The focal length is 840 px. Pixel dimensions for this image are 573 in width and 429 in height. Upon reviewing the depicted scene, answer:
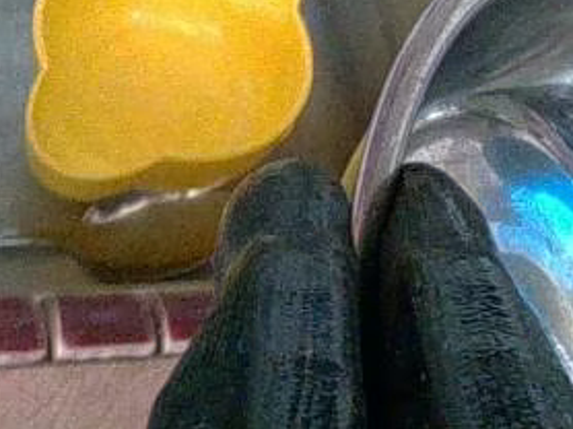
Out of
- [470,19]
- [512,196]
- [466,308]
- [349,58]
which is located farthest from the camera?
[349,58]

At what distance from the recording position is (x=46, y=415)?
148 mm

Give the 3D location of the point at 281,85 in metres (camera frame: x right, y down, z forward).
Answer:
(-0.002, -0.050, 0.325)

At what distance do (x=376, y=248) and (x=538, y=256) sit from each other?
9.7 centimetres

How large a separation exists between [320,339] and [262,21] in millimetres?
281

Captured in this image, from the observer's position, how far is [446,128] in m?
0.157

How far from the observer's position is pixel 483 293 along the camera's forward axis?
72 mm

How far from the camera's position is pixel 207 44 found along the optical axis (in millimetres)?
336

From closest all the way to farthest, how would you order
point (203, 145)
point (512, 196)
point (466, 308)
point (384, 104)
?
point (466, 308), point (384, 104), point (512, 196), point (203, 145)

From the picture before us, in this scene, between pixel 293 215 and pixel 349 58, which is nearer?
pixel 293 215

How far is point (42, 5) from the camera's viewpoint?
29.6 cm

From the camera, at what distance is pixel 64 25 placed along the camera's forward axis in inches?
12.01

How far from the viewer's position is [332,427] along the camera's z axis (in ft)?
0.207

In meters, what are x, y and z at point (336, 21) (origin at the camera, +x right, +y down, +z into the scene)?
(0.024, -0.089, 0.382)

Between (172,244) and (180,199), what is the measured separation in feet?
0.057

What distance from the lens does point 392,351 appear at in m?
0.075

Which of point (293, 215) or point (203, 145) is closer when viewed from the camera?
point (293, 215)

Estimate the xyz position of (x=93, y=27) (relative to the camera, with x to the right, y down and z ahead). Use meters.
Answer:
(-0.073, -0.071, 0.314)

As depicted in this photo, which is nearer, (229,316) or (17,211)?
(229,316)

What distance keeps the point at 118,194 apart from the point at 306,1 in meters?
0.148

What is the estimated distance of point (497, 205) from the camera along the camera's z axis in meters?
0.170

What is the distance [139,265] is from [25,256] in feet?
0.141
